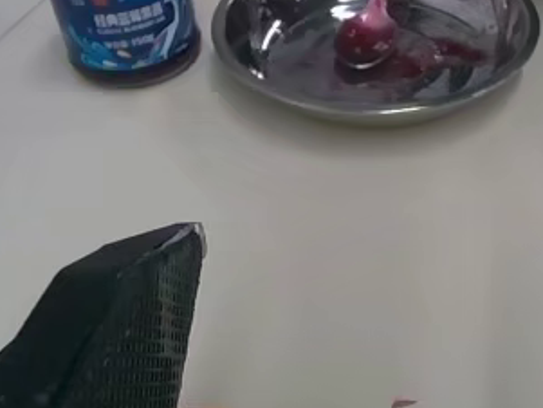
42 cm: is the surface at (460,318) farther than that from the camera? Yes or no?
no
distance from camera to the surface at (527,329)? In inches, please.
Somewhere near 8.4 in.
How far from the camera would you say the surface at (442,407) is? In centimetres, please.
The depth is 19.9 cm.
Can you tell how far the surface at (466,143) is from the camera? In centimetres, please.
Its depth is about 27.6 cm.
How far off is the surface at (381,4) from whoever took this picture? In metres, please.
The camera is 0.329 m from the surface at (381,4).
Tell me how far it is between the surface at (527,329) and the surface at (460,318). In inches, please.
About 0.8 in, straight-line.
